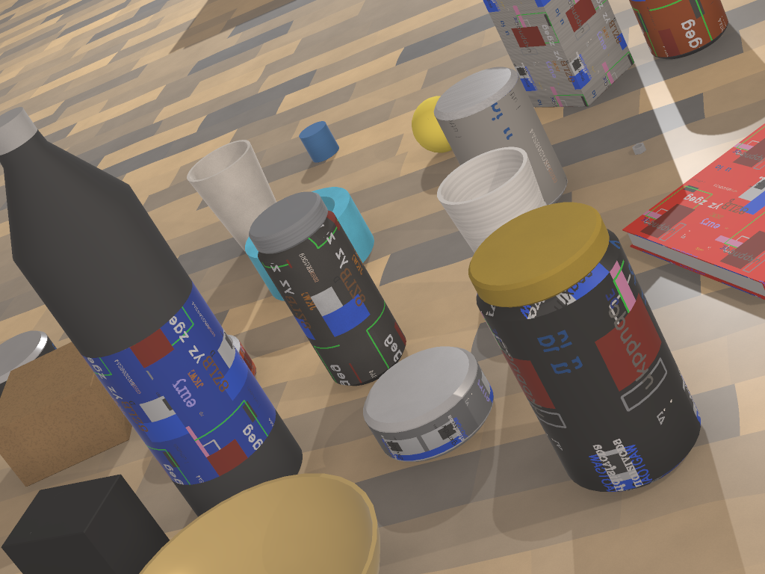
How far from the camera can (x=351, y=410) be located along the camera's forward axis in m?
0.973

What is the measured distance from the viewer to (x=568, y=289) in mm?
695

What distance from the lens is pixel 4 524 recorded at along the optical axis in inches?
42.54

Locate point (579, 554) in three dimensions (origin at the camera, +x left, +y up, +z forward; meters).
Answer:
(-0.109, -0.148, 0.736)

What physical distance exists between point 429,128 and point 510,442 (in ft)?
1.532

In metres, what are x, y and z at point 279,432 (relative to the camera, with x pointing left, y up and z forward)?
(0.072, -0.101, 0.929)

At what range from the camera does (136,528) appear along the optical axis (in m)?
0.915

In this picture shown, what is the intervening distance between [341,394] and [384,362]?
0.044 metres

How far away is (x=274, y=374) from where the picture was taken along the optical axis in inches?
42.30

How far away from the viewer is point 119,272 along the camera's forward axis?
834mm

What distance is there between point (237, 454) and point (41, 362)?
0.330 meters

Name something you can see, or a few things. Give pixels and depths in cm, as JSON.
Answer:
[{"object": "cup", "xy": [233, 187], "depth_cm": 124.8}]

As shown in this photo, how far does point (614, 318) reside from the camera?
705mm

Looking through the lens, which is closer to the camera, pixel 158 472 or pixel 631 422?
pixel 631 422

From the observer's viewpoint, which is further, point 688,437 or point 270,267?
point 270,267

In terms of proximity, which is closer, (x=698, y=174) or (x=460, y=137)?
(x=698, y=174)

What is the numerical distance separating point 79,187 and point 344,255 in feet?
0.680

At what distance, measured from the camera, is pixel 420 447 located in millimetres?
866
